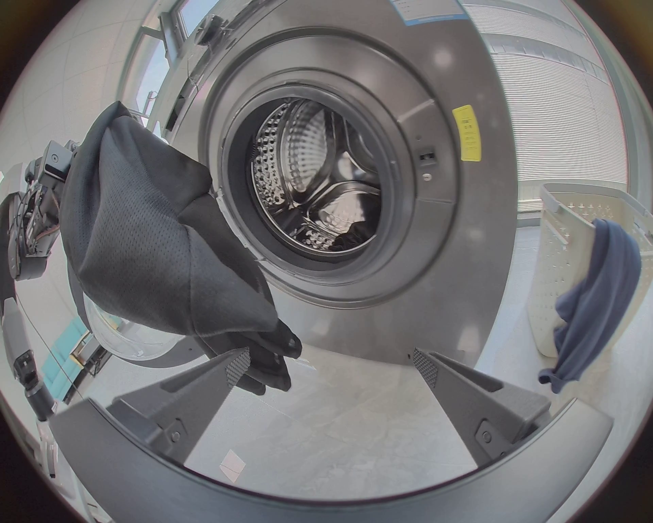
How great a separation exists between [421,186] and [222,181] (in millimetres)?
334

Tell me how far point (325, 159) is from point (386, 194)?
355mm

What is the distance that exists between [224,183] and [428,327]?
467mm

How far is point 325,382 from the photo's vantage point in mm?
439

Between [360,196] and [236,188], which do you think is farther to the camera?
[360,196]

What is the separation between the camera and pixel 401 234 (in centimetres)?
21.7

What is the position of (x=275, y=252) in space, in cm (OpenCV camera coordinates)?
(-11.0, -1.8, 36.9)

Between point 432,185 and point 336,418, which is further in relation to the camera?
point 336,418

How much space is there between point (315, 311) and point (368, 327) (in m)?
0.13

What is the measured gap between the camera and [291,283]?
15.78 inches

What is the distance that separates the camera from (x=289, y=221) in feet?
1.77

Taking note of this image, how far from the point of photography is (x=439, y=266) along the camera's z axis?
214 millimetres

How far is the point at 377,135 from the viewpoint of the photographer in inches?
6.23

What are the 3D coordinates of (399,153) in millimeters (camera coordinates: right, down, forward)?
(76, -115, 162)

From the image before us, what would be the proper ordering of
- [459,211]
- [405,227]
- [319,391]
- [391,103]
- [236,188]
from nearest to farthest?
[391,103] < [459,211] < [405,227] < [236,188] < [319,391]

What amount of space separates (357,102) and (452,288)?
0.27m

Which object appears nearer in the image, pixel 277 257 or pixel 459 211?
pixel 459 211

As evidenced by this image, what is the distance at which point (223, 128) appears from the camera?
229 millimetres

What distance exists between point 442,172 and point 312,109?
438 millimetres

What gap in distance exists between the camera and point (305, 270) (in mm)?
352

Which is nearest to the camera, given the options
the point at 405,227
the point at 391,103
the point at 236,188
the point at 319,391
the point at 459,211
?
the point at 391,103

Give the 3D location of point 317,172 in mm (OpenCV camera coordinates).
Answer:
(-31, -273, 509)

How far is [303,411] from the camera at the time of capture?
0.38 m
